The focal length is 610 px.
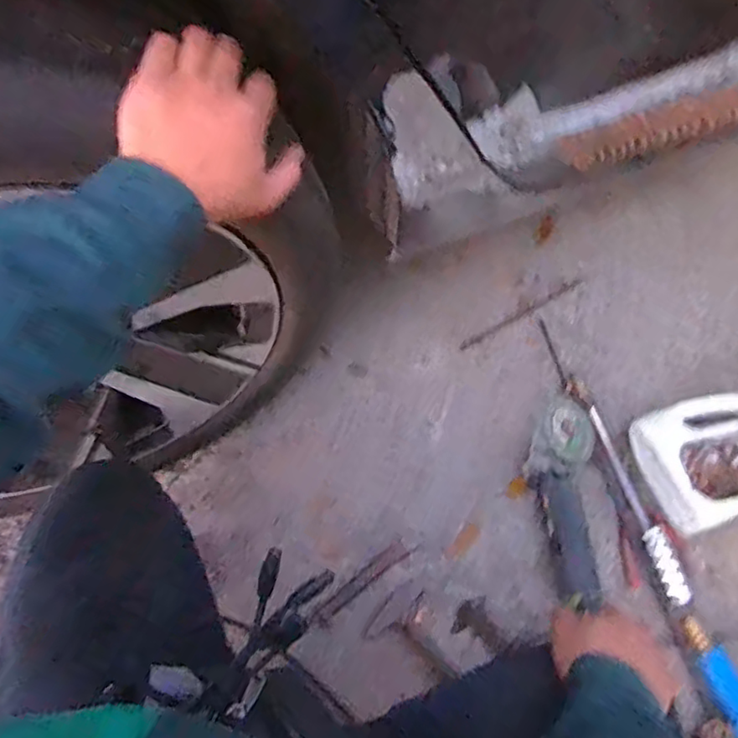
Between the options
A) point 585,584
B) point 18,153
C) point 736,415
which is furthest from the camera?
point 736,415

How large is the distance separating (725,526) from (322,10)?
0.85 m

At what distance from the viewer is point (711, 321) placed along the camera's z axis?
3.518 ft

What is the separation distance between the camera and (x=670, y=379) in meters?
1.01

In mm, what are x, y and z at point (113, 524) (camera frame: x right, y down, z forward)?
(-337, 206, 816)

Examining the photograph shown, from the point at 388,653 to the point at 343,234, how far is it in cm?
54.6

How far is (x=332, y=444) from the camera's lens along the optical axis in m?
0.95

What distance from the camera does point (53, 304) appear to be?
1.147 feet

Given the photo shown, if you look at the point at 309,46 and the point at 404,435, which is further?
the point at 404,435

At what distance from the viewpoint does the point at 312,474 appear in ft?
3.04

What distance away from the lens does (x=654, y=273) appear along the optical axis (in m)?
1.13

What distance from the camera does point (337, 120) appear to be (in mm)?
632

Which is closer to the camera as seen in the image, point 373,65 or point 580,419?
point 373,65

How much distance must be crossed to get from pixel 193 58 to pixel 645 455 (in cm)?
80.7

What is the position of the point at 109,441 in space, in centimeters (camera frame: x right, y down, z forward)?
(-32.9, 9.1, 78.3)

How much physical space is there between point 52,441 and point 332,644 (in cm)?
44.1

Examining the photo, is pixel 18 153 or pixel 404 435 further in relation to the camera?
pixel 404 435

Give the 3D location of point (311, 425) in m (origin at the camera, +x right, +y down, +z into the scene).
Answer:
(-0.090, 0.089, 0.957)

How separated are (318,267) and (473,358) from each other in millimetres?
400

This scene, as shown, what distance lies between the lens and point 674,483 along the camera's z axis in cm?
88.3

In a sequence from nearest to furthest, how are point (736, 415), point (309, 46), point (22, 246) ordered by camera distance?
point (22, 246) → point (309, 46) → point (736, 415)

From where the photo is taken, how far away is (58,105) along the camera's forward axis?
0.45 m

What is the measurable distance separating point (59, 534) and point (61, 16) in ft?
2.00
